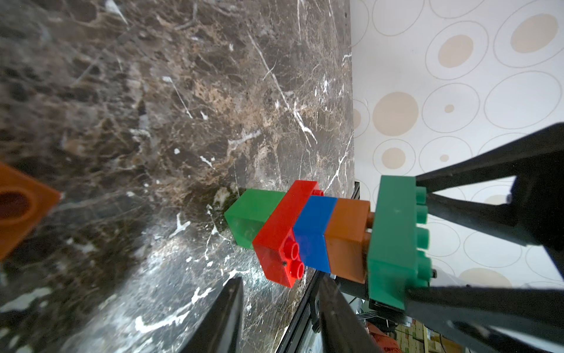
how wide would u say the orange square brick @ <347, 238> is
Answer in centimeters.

2.1

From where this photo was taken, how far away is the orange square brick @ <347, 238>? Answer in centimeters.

10.2

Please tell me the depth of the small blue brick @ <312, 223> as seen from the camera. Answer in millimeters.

115

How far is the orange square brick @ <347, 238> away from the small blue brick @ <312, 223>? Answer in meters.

0.021

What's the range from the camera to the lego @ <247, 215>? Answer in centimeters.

13.9

